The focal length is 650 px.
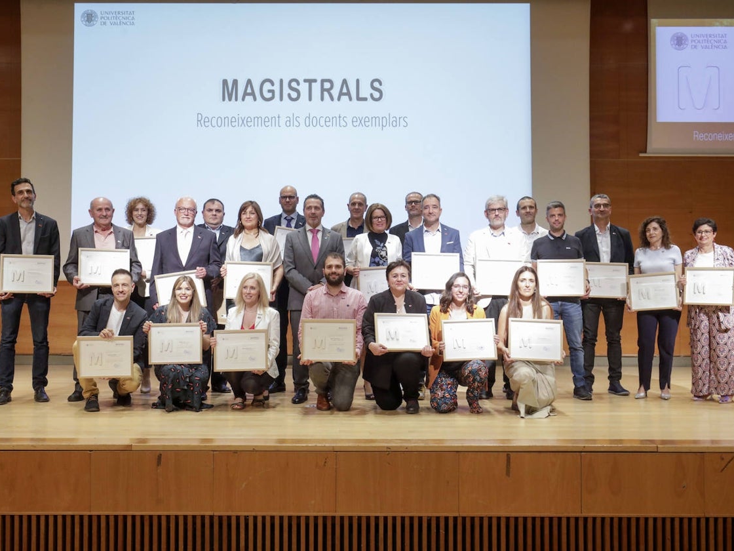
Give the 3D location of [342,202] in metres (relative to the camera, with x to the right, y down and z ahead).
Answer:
(-0.27, -0.79, 7.05)

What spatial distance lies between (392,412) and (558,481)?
1.45 metres

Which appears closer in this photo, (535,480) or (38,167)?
(535,480)

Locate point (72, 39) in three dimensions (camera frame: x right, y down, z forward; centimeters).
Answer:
(-327, -262, 721)

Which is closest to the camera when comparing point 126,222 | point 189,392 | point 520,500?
point 520,500

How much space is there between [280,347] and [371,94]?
3213 mm

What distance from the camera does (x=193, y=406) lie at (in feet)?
15.1

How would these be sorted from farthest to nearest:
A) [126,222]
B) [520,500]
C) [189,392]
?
[126,222] → [189,392] → [520,500]

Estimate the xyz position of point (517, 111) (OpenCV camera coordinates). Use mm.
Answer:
(1670, -1823, 7209)

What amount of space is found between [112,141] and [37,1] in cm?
181

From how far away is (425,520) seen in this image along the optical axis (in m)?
3.44

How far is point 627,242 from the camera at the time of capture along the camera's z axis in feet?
17.9

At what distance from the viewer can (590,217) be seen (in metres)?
7.28

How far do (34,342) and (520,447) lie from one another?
368cm

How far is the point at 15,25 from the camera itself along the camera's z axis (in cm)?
768

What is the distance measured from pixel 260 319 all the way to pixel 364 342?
773 mm

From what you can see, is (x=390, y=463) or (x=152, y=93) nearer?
(x=390, y=463)

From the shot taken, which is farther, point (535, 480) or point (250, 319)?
point (250, 319)

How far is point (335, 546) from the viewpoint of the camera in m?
3.42

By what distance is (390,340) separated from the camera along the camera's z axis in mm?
4422

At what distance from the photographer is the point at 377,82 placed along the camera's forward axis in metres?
7.08

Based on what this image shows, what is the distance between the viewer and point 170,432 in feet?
12.5

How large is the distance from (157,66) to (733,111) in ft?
21.4
